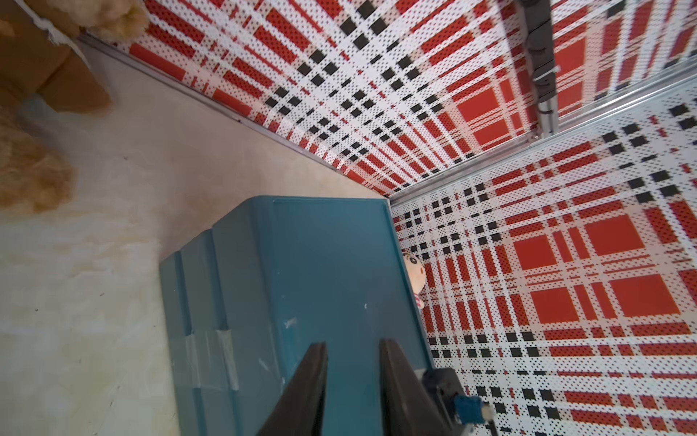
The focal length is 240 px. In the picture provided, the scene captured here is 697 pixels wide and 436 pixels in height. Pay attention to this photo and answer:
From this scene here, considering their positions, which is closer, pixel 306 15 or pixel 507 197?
pixel 306 15

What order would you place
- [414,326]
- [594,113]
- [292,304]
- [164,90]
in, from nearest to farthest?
1. [292,304]
2. [414,326]
3. [164,90]
4. [594,113]

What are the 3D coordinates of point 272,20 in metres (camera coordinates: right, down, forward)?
(-0.111, -0.259, 0.347)

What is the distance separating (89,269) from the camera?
0.252 metres

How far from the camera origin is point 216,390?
8.05 inches

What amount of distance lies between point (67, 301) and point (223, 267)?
18.3cm

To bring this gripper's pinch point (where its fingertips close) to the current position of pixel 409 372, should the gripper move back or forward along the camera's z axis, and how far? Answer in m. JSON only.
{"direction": "back", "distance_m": 0.021}

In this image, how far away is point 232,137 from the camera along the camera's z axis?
1.420 feet

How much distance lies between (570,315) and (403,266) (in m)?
0.502

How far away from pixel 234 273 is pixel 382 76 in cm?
40.8

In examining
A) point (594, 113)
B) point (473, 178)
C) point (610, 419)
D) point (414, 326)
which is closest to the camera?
point (414, 326)

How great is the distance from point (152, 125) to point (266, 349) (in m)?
0.349

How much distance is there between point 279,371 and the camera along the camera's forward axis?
0.151 metres

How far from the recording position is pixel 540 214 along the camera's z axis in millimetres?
597

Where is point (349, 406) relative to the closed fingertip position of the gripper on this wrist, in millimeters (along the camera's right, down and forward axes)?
(0, 76, 78)

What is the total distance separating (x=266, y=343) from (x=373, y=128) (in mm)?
501

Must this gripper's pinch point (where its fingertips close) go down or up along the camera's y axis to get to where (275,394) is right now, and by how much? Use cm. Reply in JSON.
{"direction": "down", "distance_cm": 5.5}

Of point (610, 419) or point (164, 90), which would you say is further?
point (610, 419)

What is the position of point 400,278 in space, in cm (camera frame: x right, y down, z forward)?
(5.9, 6.9, 28.2)

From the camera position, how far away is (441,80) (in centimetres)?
46.0

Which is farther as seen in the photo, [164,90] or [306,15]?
[164,90]

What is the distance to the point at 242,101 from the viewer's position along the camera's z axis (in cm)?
46.9

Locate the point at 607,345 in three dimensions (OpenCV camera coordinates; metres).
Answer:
(0.515, 0.244, 0.485)

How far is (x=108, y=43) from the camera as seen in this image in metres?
0.330

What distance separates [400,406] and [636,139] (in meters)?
0.770

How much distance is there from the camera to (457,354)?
65.7 centimetres

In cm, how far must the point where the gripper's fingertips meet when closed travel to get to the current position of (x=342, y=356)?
9.9
